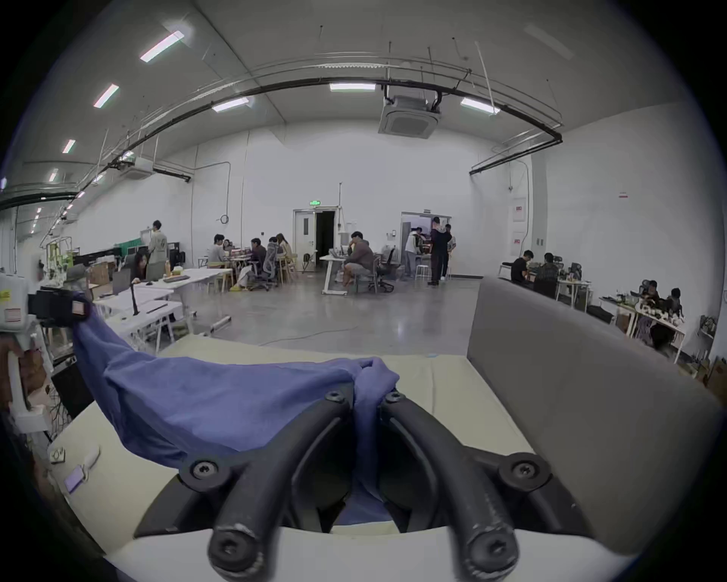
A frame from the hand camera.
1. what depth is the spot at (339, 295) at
4.42m
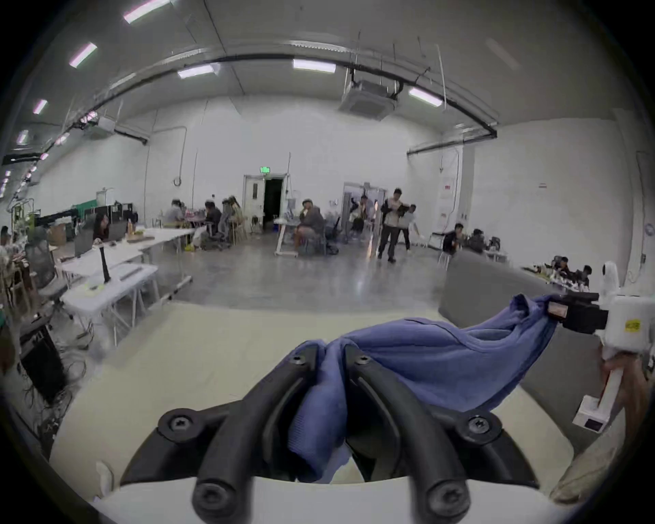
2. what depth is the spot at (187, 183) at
5.39m
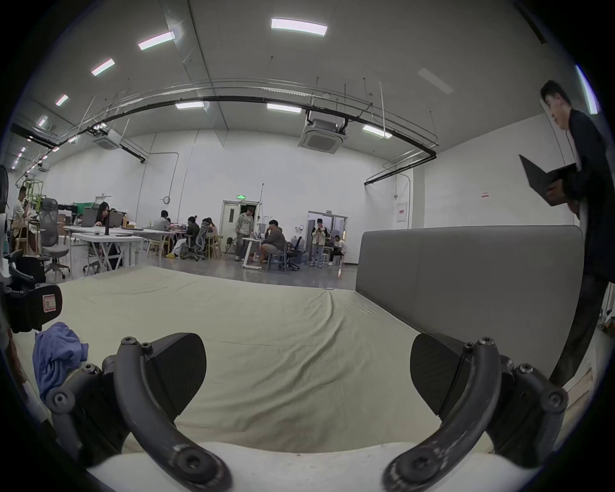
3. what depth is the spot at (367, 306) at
1.10m
